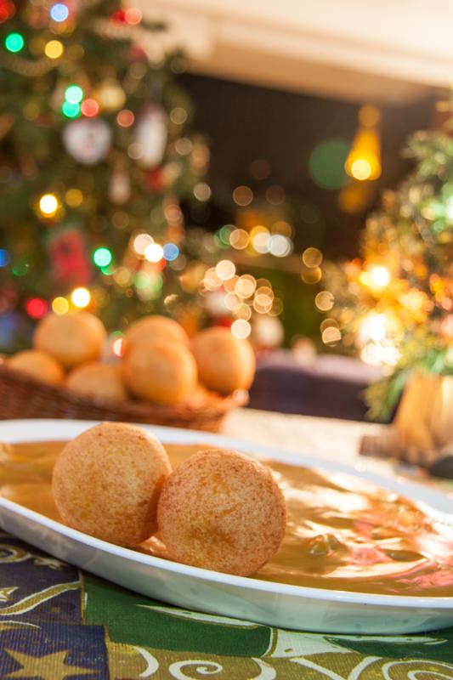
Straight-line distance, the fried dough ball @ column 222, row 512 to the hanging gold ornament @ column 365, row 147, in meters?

About 1.64 m

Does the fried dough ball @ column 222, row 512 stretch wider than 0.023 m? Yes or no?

Yes

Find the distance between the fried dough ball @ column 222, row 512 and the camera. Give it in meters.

About 0.48 m

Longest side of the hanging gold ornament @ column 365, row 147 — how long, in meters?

About 0.13 m

